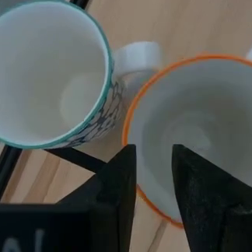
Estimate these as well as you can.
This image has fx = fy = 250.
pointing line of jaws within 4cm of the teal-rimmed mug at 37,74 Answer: no
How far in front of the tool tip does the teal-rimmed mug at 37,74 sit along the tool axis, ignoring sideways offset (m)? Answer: 0.06
